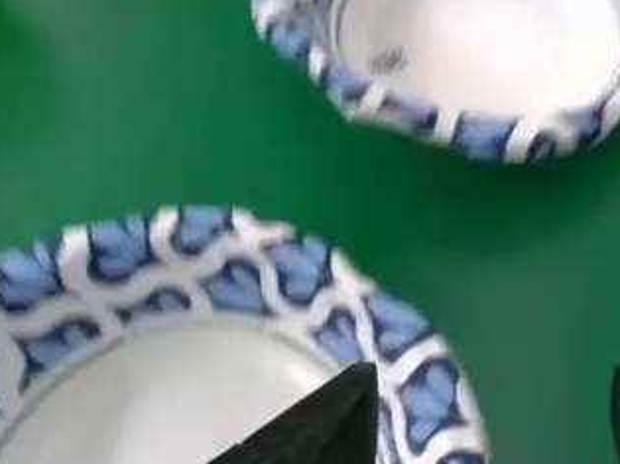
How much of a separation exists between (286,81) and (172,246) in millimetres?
109

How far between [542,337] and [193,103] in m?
0.176

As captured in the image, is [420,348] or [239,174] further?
[239,174]

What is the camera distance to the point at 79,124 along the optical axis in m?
0.293

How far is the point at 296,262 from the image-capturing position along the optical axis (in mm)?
204

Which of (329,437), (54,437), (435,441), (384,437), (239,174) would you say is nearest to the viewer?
(329,437)

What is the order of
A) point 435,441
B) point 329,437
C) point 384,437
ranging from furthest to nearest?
point 384,437
point 435,441
point 329,437

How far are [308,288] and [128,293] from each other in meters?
0.061

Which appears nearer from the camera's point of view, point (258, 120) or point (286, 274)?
point (286, 274)

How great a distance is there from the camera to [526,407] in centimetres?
20.7

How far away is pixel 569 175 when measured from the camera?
0.249m

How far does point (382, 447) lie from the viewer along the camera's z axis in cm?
19.7

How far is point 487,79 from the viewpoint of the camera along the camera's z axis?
27.2 cm

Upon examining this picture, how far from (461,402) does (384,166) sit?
4.73 inches

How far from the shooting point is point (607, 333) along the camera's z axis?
0.215 meters

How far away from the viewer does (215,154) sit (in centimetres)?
27.7

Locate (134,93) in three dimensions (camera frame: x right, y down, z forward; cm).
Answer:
(-7.3, -5.9, 29.8)

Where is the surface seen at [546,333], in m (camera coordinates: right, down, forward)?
(0.085, 0.037, 0.219)

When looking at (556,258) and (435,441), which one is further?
(556,258)

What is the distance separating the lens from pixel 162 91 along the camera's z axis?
29.7 centimetres

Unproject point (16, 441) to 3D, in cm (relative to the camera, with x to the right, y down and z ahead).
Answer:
(-9.2, 6.8, 22.1)

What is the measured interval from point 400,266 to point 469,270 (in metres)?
0.026

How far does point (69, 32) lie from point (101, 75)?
0.032 m
